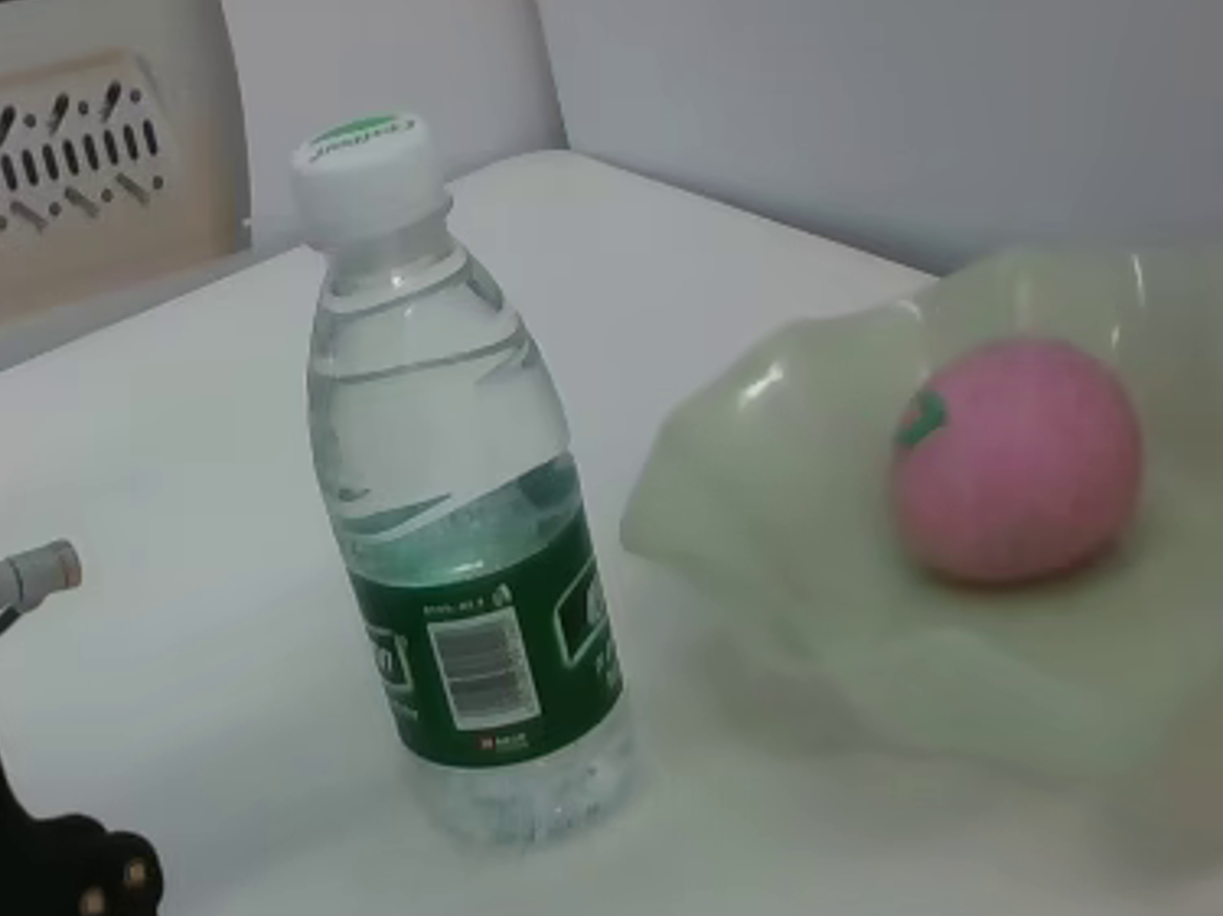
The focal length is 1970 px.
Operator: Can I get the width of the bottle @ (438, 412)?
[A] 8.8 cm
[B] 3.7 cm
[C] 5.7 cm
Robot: [C] 5.7 cm
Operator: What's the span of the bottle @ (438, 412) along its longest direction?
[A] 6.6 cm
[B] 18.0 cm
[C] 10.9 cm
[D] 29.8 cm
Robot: [B] 18.0 cm
